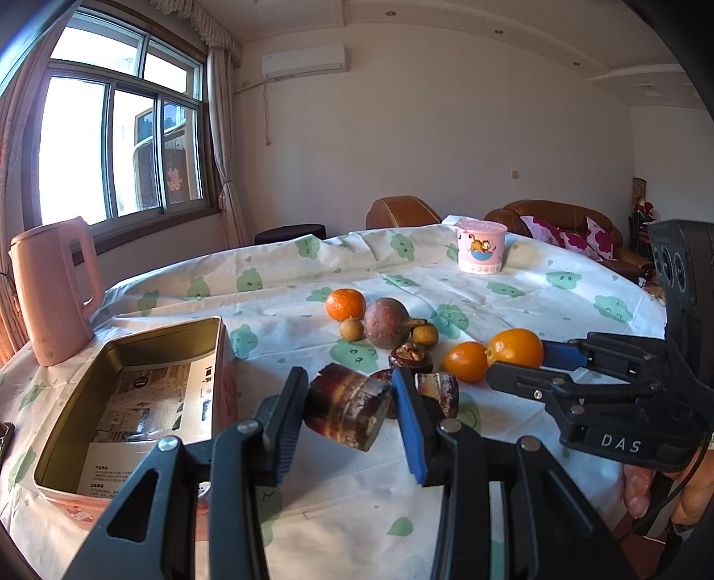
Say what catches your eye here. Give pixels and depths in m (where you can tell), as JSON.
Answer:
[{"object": "open pink tin box", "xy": [134, 402], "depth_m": 0.188}, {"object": "pink cartoon cup", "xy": [481, 248], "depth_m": 0.422}, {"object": "big brown round fruit", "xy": [385, 322], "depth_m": 0.238}, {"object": "pink kettle", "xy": [54, 286]}, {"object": "round table", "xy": [579, 290], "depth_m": 0.307}, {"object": "tangerine", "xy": [344, 304], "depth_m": 0.304}]

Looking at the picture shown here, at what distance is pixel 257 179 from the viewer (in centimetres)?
231.8

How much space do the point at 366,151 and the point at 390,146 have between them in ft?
0.75

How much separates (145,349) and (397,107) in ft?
8.84

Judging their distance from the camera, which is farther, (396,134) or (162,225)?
(396,134)

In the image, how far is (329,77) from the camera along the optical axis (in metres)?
1.90

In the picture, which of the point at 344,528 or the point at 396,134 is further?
the point at 396,134

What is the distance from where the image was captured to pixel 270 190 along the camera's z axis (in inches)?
93.15

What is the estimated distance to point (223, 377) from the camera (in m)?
0.18

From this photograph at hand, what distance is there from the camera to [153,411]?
0.595 feet

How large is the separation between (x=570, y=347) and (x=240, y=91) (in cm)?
303.0

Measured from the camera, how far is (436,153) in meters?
2.20

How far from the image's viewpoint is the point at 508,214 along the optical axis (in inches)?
83.56

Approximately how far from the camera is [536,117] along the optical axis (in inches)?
75.23

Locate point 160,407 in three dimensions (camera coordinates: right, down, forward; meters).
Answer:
(-0.166, 0.090, 0.187)

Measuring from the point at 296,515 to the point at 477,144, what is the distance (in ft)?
9.64

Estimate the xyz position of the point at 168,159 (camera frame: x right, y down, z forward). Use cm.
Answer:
(-134.1, -108.0, 148.2)

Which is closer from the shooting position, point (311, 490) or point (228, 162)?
point (311, 490)
